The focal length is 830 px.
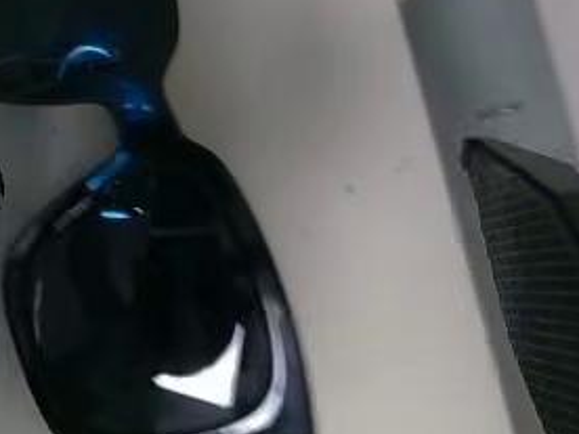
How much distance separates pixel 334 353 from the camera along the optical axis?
0.676ft

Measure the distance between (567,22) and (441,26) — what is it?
0.06m

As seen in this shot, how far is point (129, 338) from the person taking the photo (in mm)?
167

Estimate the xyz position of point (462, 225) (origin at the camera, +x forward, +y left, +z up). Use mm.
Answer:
(227, -45, -2)

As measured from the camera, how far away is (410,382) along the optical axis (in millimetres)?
216

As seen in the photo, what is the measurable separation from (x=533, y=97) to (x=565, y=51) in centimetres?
5.2

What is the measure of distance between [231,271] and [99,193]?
31 mm

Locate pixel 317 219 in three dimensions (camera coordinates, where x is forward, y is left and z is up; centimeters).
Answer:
(20.7, -0.6, 0.0)

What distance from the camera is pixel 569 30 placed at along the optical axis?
0.25 meters

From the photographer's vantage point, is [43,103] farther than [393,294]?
No

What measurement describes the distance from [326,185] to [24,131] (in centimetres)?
7.6

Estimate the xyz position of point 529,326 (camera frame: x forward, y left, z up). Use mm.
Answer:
(111, -30, -14)

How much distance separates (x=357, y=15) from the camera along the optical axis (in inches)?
8.56

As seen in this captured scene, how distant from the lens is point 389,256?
0.22 metres

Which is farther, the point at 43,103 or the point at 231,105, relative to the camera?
the point at 231,105

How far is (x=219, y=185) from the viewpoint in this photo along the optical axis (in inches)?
6.68

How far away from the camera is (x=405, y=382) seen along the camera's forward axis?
0.22 m

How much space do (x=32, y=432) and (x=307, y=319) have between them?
2.73 inches

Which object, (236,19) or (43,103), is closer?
(43,103)

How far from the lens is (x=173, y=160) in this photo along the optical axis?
166 mm

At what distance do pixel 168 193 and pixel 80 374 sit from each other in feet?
0.13
